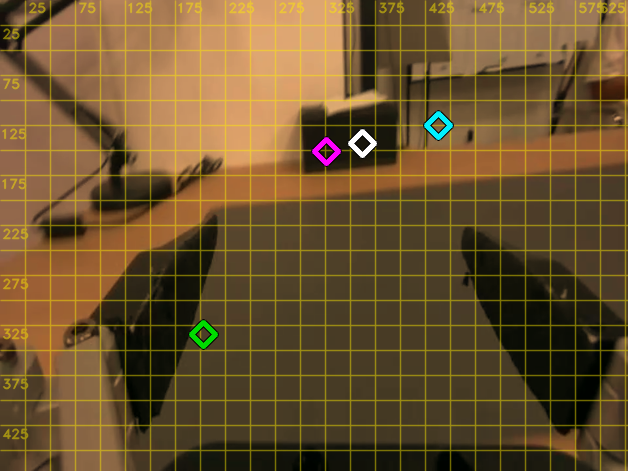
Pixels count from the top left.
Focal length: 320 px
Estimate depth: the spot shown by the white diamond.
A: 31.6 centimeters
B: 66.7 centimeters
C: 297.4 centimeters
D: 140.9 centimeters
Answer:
B
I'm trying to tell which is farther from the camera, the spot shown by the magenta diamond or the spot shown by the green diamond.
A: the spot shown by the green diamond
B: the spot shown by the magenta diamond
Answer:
B
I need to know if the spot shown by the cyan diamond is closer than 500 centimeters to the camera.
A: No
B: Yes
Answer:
B
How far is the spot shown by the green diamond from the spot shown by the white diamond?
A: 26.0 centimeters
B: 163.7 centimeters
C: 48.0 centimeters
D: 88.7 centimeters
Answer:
C
